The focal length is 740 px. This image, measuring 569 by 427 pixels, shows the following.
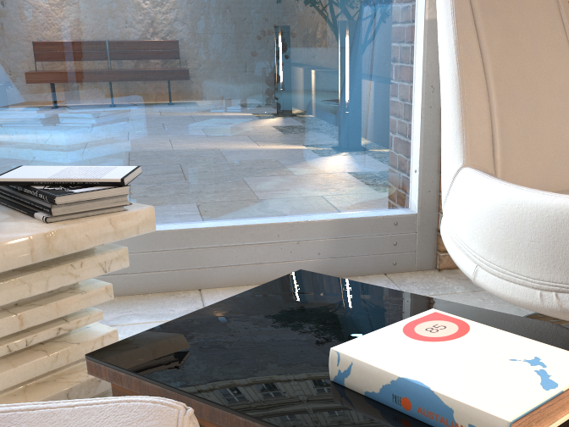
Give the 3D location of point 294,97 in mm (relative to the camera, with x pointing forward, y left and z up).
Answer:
(2651, -37, 395)

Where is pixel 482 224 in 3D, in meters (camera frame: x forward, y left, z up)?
(1.81, -0.49, -0.03)

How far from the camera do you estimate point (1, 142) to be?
2.51 meters

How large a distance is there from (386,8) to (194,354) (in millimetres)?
1753

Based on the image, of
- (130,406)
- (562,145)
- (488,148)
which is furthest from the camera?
(562,145)

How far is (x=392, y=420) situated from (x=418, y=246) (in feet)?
6.01

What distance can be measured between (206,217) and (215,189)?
11cm

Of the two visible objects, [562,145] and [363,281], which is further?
[363,281]

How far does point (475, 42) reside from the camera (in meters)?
2.17

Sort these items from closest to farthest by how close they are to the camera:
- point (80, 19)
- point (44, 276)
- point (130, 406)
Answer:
point (130, 406)
point (44, 276)
point (80, 19)

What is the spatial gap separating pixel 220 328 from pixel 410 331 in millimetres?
376

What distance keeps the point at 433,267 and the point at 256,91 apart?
36.7 inches

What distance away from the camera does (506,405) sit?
920 mm

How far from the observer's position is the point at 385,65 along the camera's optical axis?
2686 millimetres

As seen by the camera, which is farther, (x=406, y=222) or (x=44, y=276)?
(x=406, y=222)

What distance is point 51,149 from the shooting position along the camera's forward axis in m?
2.54

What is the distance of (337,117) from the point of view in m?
2.69

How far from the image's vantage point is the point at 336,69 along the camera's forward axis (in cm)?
266

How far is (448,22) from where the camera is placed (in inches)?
86.5

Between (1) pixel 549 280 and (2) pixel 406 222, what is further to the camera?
(2) pixel 406 222

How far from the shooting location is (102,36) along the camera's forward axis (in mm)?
2496

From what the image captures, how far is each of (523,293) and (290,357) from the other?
675mm

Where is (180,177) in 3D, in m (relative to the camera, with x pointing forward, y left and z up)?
(2.64, 0.36, 0.12)
